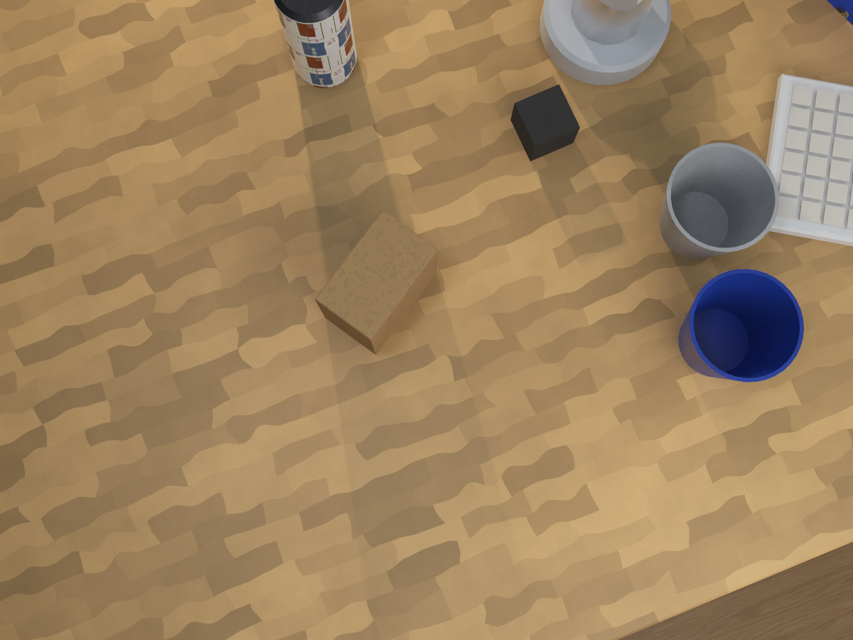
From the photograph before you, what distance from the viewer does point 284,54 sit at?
0.89 meters

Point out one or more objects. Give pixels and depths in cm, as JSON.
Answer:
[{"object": "cup", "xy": [742, 327], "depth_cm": 85.3}]

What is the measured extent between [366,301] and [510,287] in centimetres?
14.4

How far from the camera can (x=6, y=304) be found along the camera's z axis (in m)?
0.86

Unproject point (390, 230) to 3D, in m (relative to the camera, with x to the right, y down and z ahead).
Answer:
(-0.026, -0.065, 0.778)

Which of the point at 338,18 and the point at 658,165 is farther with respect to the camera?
the point at 658,165

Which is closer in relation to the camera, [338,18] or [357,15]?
[338,18]

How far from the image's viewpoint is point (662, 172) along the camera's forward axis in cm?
87.6

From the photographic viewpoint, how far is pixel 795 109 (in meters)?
0.87

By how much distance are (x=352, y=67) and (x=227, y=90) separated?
107mm

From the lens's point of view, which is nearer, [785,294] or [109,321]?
[785,294]

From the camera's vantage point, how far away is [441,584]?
82.5cm

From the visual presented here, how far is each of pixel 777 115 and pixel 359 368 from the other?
15.59 inches

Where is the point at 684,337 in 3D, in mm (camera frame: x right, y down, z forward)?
(194, 13, 805)

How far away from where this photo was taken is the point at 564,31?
2.815ft

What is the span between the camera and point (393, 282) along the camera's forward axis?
0.77 meters

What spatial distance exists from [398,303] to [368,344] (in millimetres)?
54

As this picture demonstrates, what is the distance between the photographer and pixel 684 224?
2.840 ft
